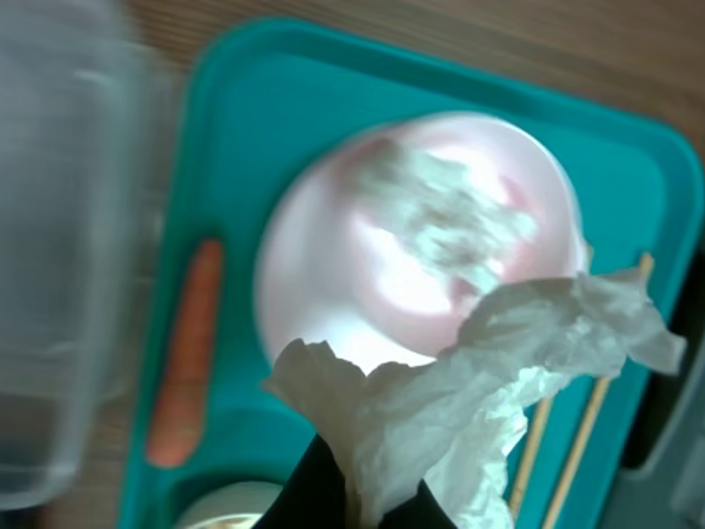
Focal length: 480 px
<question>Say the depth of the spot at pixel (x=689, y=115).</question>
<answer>~11.4 in</answer>
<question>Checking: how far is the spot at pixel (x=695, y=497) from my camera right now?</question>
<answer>~10.6 in</answer>
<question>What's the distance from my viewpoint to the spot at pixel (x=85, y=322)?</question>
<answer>~10.2 in</answer>
